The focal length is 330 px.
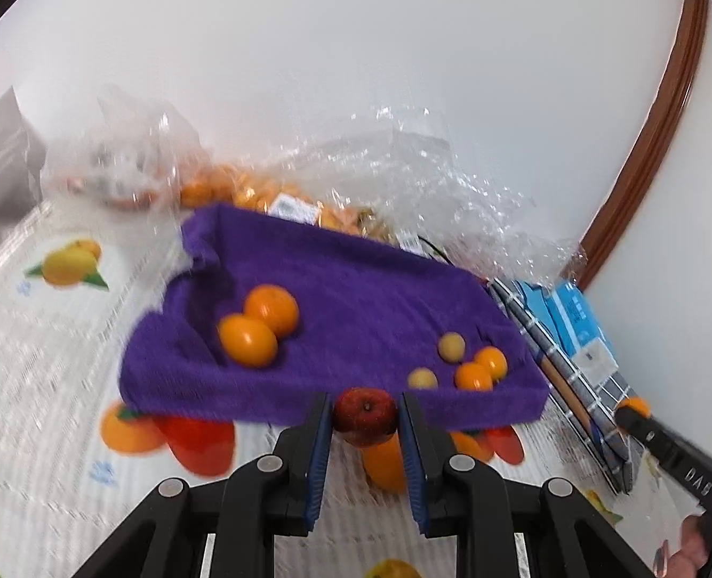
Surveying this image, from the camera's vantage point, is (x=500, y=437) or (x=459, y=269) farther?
(x=459, y=269)

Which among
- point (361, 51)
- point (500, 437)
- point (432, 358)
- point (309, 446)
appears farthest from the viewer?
point (361, 51)

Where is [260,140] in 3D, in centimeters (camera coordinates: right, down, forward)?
(-13.4, -21.1, 41.4)

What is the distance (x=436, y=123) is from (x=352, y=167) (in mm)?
155

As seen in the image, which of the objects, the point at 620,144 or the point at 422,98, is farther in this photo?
the point at 620,144

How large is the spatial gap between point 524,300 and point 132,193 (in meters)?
0.461

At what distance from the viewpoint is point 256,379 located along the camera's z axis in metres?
0.166

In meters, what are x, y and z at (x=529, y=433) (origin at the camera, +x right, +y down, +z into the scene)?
(0.171, 0.140, 0.268)

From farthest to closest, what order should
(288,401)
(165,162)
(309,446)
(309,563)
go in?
(165,162) → (288,401) → (309,563) → (309,446)

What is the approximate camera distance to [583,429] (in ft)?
0.944

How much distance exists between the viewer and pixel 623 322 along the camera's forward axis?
54.7 centimetres

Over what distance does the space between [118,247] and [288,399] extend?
0.222m

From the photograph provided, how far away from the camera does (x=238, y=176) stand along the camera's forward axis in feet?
1.284

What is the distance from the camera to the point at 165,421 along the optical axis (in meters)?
0.155

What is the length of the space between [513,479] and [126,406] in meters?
0.290

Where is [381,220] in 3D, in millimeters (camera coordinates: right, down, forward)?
(34, -92, 435)

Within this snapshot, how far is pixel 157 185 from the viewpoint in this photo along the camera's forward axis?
8.82 inches

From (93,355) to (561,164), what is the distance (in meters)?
0.740

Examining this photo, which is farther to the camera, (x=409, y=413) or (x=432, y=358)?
(x=432, y=358)

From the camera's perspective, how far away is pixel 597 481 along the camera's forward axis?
0.787ft

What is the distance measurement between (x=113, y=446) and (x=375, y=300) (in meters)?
0.270

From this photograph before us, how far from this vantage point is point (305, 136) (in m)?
0.423

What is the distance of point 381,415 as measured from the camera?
0.106m
